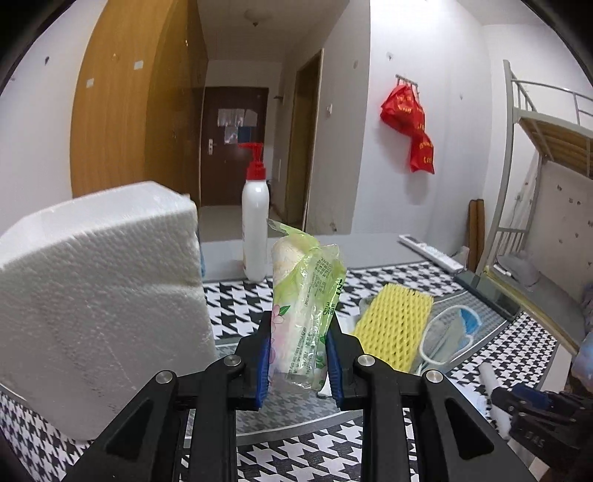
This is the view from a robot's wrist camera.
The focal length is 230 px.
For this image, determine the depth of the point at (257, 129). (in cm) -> 325 cm
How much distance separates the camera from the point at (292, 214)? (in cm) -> 292 cm
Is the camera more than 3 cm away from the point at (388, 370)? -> Yes
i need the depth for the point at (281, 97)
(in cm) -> 277 cm
